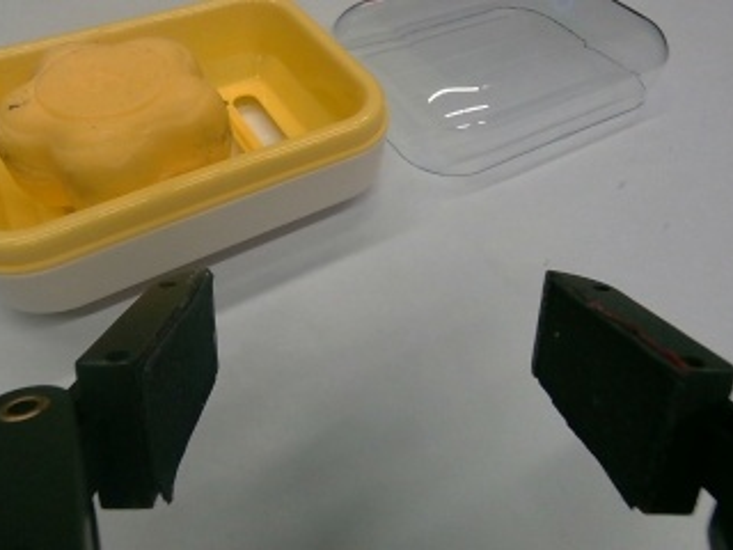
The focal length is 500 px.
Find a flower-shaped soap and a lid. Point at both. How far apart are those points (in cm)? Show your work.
Flower-shaped soap: at (113, 122), depth: about 12.9 cm
Lid: at (505, 74), depth: about 22.8 cm
Gap across the image: about 14.7 cm
Depth gap = 22.8 - 12.9 = 9.9 cm
Total distance = sqrt(gap across the image^2 + depth gap^2) = sqrt(14.7^2 + 9.9^2) = 17.7 cm
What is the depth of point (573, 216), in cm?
17.8
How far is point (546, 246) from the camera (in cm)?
16.9
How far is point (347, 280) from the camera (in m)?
0.158
